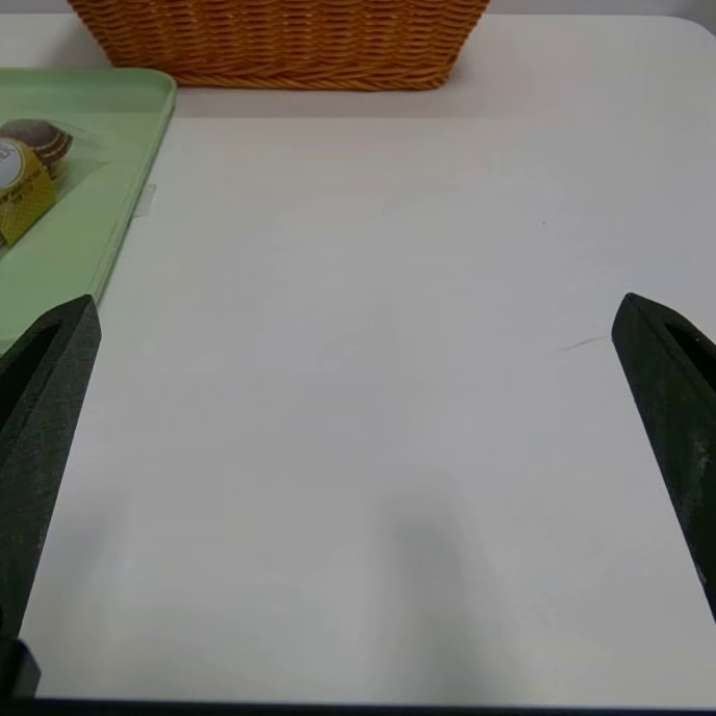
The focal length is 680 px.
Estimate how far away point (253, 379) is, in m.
0.26
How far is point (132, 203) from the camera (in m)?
0.34
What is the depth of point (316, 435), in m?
0.24
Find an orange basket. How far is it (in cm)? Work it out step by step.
Pixel: (260, 27)
Opposite edges: (88, 28), (471, 28)
Apparent span = 471 − 88 = 383 px
Real span ≈ 23.9 cm
Depth = focal length × real span ÷ apparent span = 680 × 23.9 ÷ 383 = 42.4 cm
